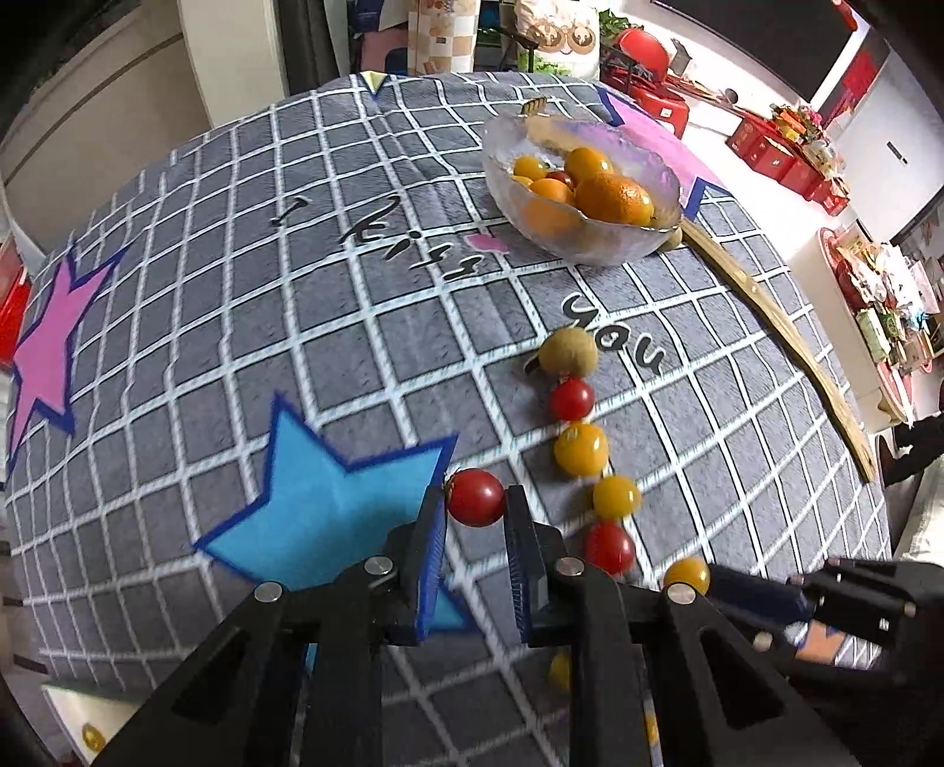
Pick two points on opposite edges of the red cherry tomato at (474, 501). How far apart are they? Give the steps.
Real size ≈ 2.0 cm
Edges: (474, 527), (476, 468)
Size in the image = sqrt((476 - 474)^2 + (527 - 468)^2) = 59 px
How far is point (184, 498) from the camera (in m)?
0.130
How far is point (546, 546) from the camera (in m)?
0.087
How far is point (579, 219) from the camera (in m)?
0.147
